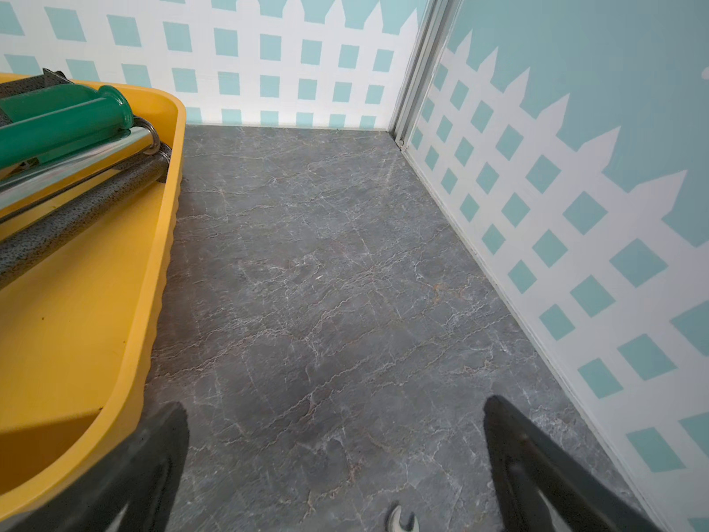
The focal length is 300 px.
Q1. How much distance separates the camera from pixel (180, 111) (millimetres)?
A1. Around 291 millimetres.

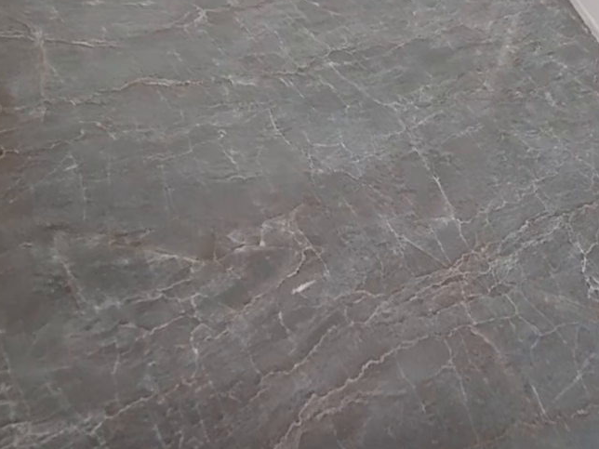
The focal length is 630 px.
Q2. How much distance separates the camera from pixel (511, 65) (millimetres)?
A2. Around 313 millimetres.

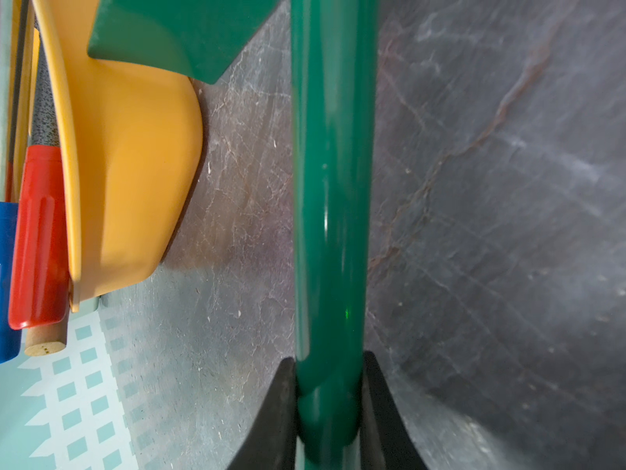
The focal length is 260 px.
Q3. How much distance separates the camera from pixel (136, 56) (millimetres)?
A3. Around 127 millimetres.

